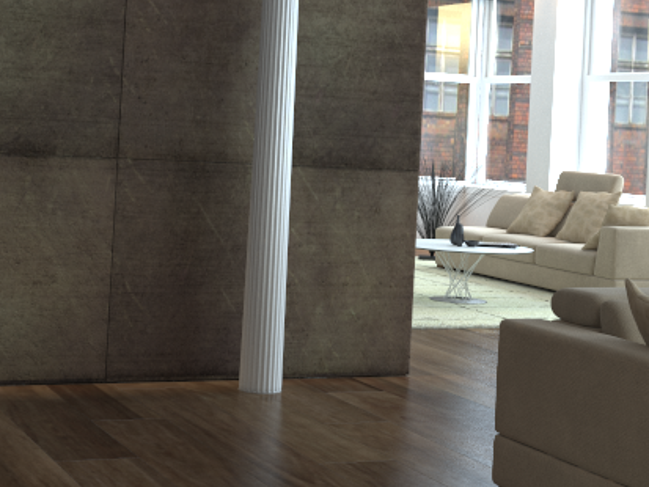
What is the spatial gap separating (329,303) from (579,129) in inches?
292

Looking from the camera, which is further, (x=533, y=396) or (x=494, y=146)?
(x=494, y=146)

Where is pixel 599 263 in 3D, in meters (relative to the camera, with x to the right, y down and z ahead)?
(2.01, 0.13, 10.35)

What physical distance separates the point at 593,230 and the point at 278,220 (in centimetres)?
541

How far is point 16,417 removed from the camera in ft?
17.9

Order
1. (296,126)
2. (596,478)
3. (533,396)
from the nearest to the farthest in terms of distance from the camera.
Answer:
(596,478), (533,396), (296,126)

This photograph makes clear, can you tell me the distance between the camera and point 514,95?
47.9 feet

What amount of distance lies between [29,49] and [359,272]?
1.92 m

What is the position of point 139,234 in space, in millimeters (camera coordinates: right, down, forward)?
(-833, -40, 6254)

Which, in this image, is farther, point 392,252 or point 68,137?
point 392,252

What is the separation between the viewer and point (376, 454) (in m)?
5.21

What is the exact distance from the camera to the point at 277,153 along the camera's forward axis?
243 inches

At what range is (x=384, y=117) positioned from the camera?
6728mm

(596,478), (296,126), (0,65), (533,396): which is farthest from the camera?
(296,126)

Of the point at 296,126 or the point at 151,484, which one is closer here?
the point at 151,484

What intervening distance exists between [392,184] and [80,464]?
2.52 m

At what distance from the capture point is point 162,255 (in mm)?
6312

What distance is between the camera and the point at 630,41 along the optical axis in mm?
12927

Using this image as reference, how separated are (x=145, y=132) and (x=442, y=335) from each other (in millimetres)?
2837

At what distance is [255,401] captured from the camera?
606 cm

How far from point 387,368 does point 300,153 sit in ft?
3.76

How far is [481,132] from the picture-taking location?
15169 mm

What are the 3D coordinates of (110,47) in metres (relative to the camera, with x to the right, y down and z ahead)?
(-0.95, -0.87, 6.11)
